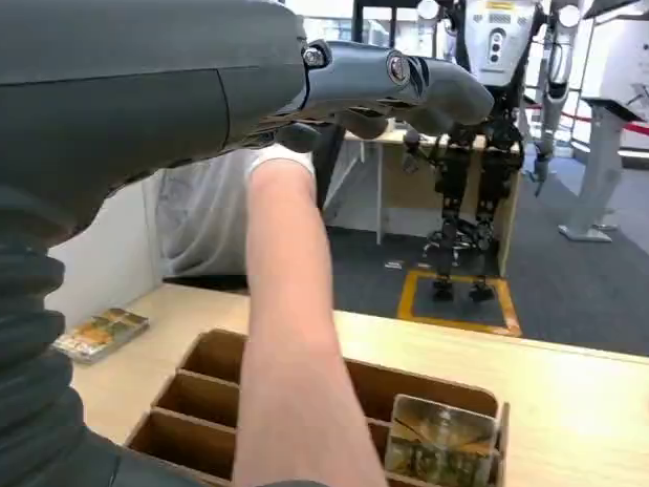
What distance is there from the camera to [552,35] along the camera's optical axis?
5.636ft

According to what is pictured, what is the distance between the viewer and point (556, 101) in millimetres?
1748

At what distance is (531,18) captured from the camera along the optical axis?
5.359ft

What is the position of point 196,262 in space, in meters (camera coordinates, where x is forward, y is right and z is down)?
(0.759, -0.204, 0.031)

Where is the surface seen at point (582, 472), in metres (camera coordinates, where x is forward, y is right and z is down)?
(0.357, 0.213, 0.190)

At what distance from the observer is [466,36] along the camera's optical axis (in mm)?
1727

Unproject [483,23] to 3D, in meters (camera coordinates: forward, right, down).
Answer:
(1.678, 0.603, -0.831)

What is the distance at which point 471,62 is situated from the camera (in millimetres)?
1751

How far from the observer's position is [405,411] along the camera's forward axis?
23.7 cm

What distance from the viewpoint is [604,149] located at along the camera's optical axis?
285.7 centimetres

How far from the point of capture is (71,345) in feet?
1.61

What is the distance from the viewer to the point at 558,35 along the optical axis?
1.69m
